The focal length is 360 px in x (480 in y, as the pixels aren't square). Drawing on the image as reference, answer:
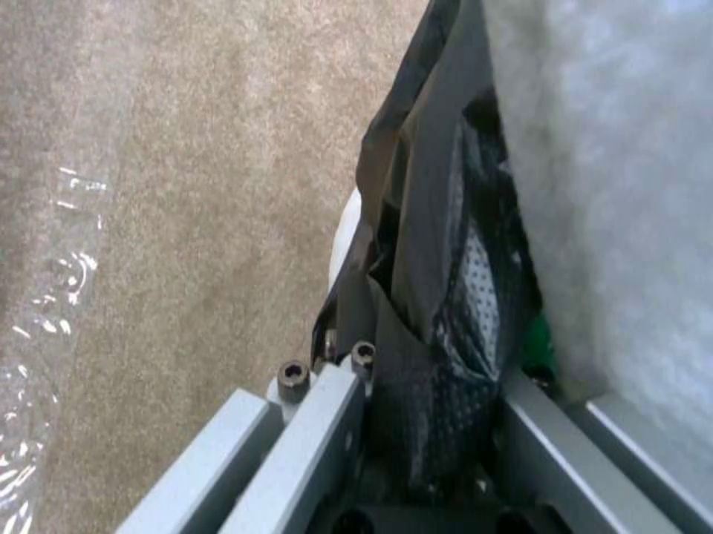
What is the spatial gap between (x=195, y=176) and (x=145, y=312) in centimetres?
11.6

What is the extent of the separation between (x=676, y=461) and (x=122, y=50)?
1.632ft

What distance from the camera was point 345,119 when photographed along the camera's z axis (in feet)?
1.51

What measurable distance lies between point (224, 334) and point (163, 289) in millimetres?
65

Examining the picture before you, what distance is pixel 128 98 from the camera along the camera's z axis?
381 millimetres

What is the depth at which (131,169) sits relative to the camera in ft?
1.18

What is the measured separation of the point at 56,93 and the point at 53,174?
0.07 meters

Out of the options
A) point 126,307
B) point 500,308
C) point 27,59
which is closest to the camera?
point 500,308

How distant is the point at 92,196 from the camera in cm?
34.3

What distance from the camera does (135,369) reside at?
12.28 inches

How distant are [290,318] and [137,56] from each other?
278 millimetres

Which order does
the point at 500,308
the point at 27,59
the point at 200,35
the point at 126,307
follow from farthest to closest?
1. the point at 200,35
2. the point at 27,59
3. the point at 126,307
4. the point at 500,308

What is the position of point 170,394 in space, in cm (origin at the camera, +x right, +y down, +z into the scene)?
(-16.1, 8.4, 31.4)

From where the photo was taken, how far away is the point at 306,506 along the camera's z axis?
0.202 ft

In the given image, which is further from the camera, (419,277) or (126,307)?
(126,307)

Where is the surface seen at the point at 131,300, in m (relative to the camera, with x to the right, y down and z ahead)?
(-0.203, 0.024, 0.327)

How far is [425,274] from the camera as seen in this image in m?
0.08

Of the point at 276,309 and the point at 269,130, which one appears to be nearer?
the point at 276,309

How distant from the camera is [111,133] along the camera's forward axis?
1.198 ft

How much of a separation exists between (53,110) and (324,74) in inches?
11.44

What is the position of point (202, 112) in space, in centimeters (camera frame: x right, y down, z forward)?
(-17.0, -12.8, 40.2)

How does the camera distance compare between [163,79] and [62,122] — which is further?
[163,79]

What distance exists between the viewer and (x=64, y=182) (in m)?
0.34
